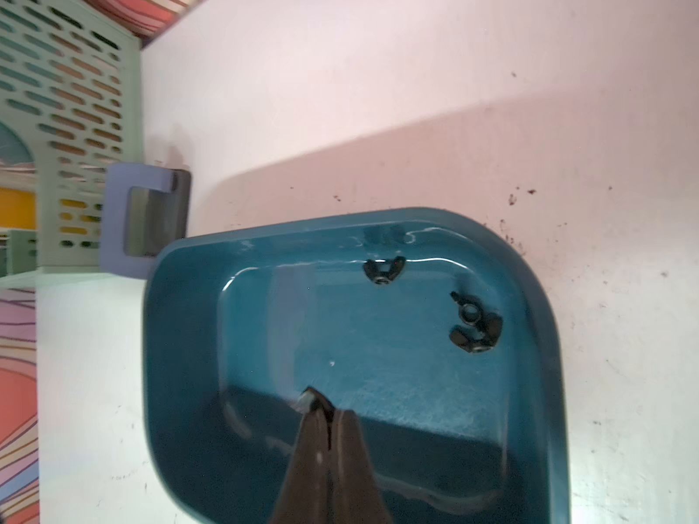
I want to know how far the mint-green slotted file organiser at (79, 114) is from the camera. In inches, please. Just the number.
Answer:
11.0
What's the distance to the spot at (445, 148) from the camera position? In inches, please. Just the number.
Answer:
7.1
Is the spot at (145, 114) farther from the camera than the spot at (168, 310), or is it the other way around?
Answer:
spot at (145, 114)
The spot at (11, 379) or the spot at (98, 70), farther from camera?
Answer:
spot at (11, 379)
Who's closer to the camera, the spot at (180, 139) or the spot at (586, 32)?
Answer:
spot at (586, 32)
